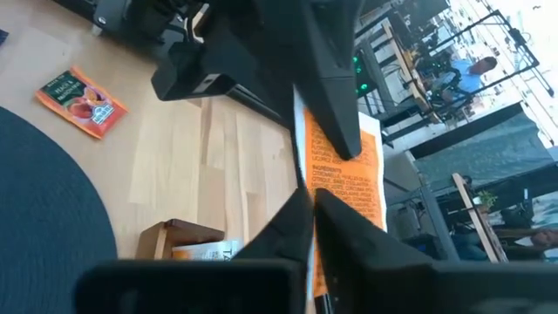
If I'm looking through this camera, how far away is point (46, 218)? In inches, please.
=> 10.5 inches
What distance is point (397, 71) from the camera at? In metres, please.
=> 3.472 metres
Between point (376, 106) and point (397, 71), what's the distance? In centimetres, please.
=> 49.5 centimetres
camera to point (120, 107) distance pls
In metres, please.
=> 0.371 metres
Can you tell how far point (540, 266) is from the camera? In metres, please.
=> 0.036 metres
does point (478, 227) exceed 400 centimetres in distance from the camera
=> no
